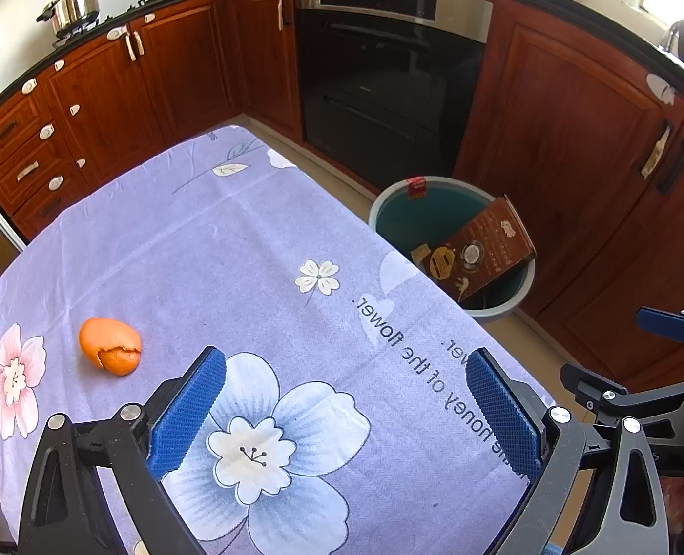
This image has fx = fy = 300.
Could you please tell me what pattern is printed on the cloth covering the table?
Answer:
Large and small flowers
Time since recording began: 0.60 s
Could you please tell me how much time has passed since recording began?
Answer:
0.60 s
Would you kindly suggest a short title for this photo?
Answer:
Robot gripper in a kitchen
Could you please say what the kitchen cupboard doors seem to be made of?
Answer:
They seem to be made of reddish-brown wood.
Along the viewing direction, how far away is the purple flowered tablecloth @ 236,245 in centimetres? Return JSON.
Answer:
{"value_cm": 28.7}
